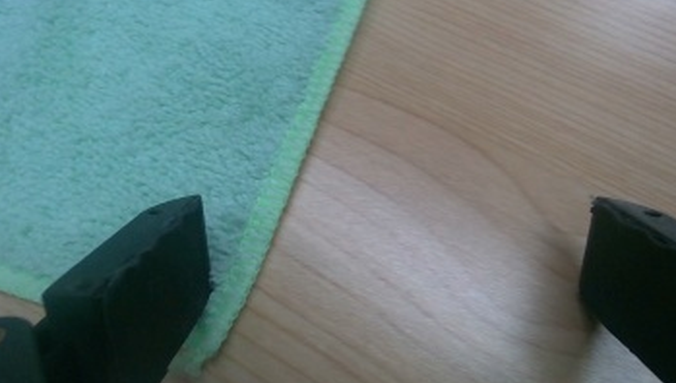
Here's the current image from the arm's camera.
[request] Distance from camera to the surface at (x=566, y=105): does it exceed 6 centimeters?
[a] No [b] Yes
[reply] b
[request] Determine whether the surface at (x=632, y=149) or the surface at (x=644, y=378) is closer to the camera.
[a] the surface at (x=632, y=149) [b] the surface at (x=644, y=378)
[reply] b
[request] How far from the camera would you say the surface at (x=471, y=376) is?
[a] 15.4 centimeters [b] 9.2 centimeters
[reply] b
